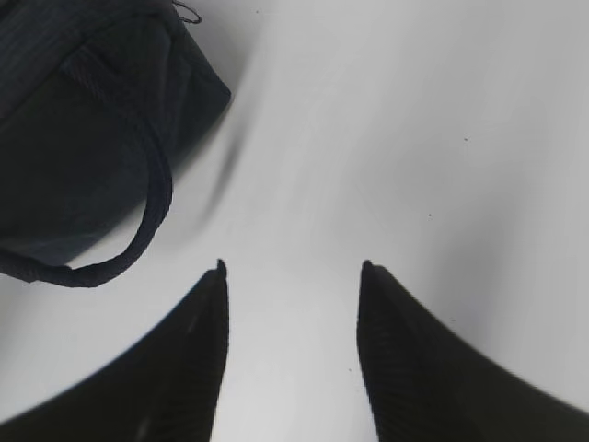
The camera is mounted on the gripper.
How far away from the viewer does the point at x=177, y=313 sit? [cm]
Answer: 9.3 centimetres
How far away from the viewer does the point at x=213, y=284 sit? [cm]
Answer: 10.5 centimetres
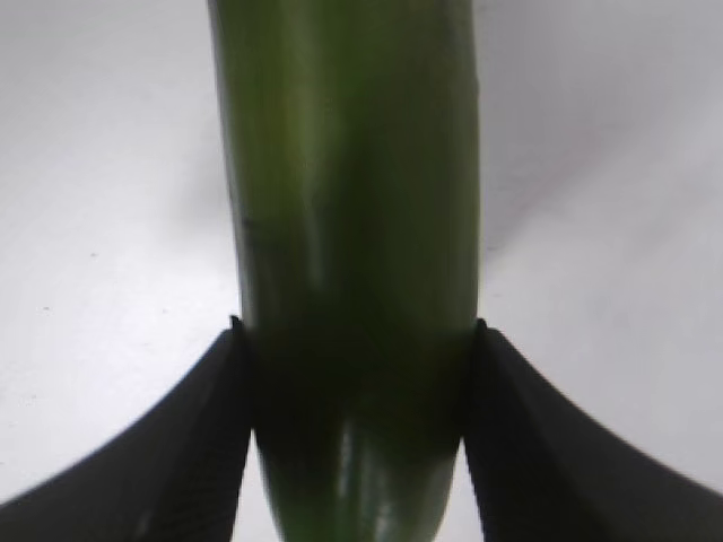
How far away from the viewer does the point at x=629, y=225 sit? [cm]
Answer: 16.6 centimetres
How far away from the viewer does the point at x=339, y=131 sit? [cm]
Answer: 8.8 centimetres
